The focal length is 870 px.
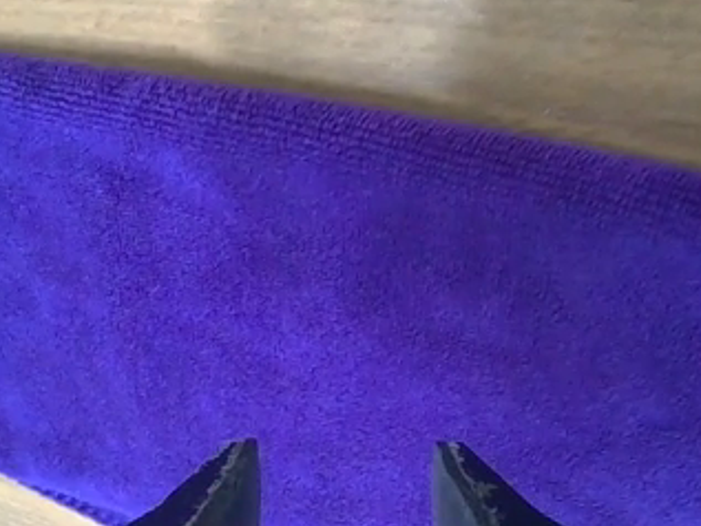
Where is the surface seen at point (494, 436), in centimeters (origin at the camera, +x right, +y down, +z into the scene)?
(3.0, 3.7, 18.2)

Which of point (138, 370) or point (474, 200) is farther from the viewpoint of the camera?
point (138, 370)

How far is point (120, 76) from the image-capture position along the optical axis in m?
0.19

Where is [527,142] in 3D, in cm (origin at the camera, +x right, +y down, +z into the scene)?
(3.0, -2.0, 15.1)

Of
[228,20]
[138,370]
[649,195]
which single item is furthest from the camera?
[138,370]

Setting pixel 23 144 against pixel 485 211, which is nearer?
pixel 485 211

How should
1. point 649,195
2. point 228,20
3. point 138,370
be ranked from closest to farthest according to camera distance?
point 649,195 < point 228,20 < point 138,370

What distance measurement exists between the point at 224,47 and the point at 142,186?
3.6 cm

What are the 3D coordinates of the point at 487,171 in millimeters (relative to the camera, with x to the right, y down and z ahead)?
(23, -16, 153)

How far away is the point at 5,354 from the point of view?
9.98 inches

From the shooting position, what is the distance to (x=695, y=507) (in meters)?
0.17

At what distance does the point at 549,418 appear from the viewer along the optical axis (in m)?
0.17

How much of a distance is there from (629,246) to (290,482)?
4.53 inches

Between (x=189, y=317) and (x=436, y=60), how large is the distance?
8.9cm

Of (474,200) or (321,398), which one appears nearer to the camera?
(474,200)

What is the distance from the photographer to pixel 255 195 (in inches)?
7.00

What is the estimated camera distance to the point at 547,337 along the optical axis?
0.16m

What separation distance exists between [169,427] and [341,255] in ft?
0.29

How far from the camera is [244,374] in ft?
0.69

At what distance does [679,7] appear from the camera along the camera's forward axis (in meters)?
0.14

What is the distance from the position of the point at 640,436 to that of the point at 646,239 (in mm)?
44

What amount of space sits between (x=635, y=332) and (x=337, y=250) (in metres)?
0.06

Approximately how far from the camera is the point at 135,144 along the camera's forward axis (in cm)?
18.6
